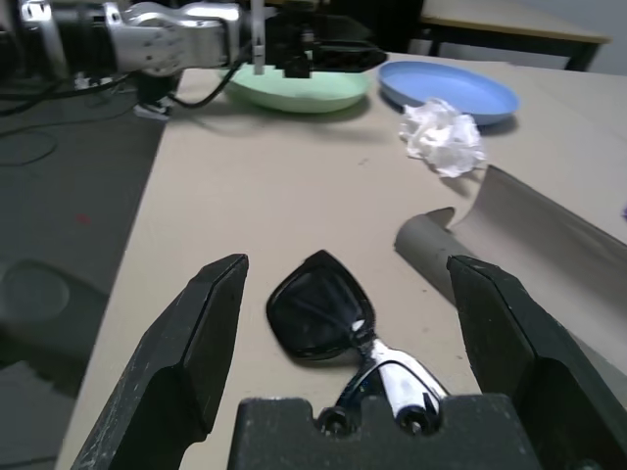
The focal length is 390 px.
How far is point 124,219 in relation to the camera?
1.322 metres

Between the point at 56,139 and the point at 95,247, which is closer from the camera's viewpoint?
the point at 95,247

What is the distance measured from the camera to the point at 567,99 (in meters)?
0.647

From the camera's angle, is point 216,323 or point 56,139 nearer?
point 216,323

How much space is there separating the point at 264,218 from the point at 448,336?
0.479 ft

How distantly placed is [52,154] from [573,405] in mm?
1869

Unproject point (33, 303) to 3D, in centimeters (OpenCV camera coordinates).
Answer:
(-23.6, 6.0, 33.0)

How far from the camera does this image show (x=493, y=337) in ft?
0.310

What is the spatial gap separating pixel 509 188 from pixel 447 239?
0.229 feet

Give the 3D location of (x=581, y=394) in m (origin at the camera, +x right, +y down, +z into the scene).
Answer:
(0.049, 0.029, 0.069)

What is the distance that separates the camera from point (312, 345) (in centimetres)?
19.5

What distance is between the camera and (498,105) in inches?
20.69

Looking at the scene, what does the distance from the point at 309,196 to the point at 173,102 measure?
0.201 m

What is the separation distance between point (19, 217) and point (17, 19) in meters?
1.205

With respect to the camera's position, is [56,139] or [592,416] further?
[56,139]

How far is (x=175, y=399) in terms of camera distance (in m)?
0.079

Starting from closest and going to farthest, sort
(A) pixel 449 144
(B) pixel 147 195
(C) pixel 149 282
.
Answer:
1. (C) pixel 149 282
2. (B) pixel 147 195
3. (A) pixel 449 144

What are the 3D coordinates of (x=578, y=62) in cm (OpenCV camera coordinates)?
(90.5, -57.5, 130.2)

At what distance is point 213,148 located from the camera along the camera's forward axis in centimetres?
34.9

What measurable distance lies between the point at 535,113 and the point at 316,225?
1.510 feet

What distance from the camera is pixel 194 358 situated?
0.081 meters

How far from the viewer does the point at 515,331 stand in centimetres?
8.5

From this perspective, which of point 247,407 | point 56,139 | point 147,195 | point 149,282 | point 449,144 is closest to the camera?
point 247,407
